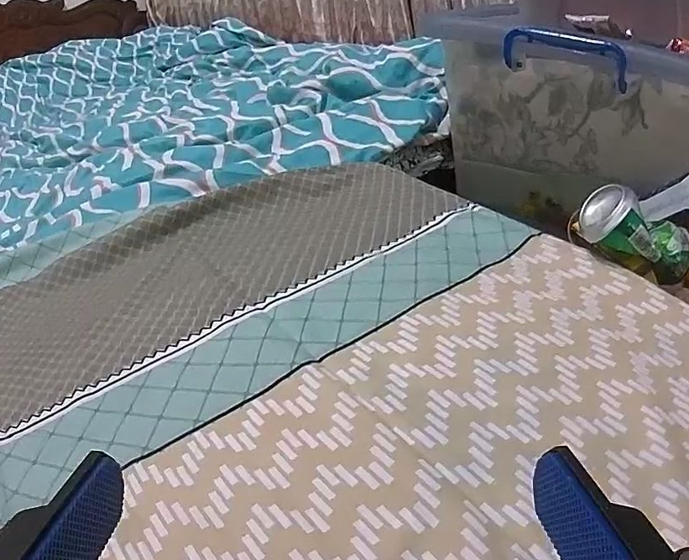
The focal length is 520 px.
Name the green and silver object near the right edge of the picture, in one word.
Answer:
Can
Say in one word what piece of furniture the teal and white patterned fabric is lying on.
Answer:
Bed
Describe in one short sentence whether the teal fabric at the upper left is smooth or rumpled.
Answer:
The teal fabric is rumpled.
Say how far the bed at pixel <346, 426> is from the teal quilt at pixel <144, 122>.
Answer:
94.5 cm
Verify: the green can at pixel <631, 231> has smaller depth from the camera than the bed at pixel <346, 426>. Write 1 for yes and 0 for no.
Answer:
0
